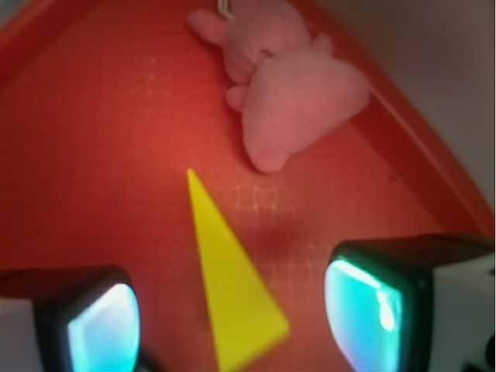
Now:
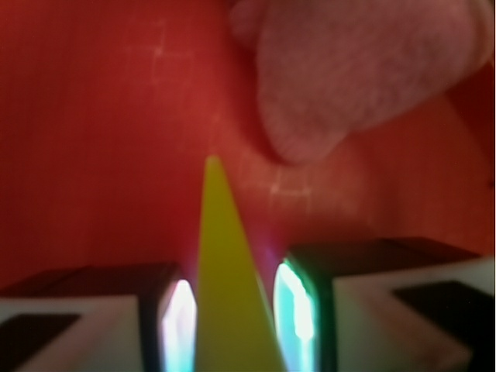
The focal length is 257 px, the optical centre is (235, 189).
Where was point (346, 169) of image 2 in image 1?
[297, 175]
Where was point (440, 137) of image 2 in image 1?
[356, 152]
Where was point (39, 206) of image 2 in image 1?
[110, 208]
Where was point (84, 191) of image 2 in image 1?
[140, 197]
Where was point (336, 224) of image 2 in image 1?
[294, 208]
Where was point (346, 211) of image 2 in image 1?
[300, 200]
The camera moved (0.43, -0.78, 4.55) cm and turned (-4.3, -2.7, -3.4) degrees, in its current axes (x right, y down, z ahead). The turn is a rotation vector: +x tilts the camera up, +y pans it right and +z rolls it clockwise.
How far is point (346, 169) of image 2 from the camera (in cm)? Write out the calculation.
In image 1: (297, 175)
Lens distortion: small
With the camera's turn undone = (297, 175) rotated by (4.3, 2.7, 3.4) degrees = (312, 159)
Disparity in x = 312 - 346 = -34 px
Pixels from centre = 312 - 235 = 77 px
Depth = (focal length * move right - pixels from centre * move ahead) / disparity = (257 * 0.43 - 77 * 4.55) / (-34) = (110.51 - 350.35) / (-34) = -239.84 / (-34) = 7.1 cm
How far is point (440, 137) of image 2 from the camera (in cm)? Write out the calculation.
In image 1: (356, 152)
Lens distortion: too large to triangulate
Depth ≈ 7.0 cm
